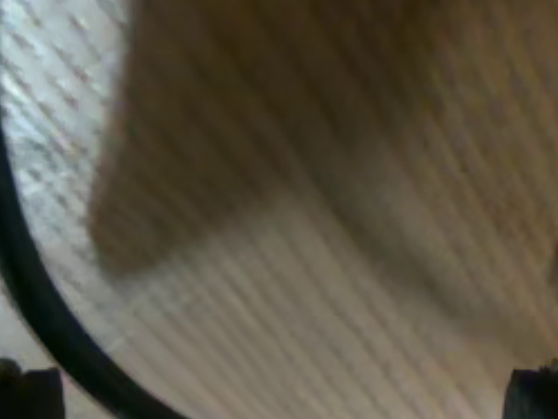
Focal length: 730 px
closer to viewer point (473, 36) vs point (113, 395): point (473, 36)
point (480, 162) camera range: 9.6 centimetres
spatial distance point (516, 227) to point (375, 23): 3.8 centimetres
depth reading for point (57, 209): 10.1 centimetres
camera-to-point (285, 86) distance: 8.9 centimetres
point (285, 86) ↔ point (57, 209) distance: 3.7 centimetres
